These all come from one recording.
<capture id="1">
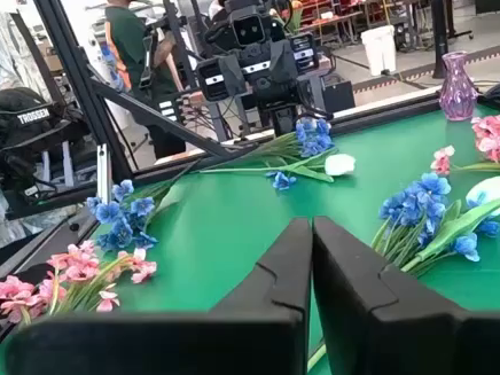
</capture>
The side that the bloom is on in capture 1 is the right.
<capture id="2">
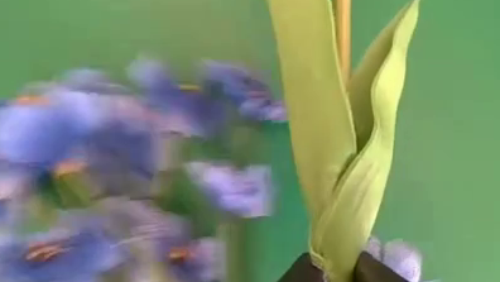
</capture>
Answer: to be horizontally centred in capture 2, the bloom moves right.
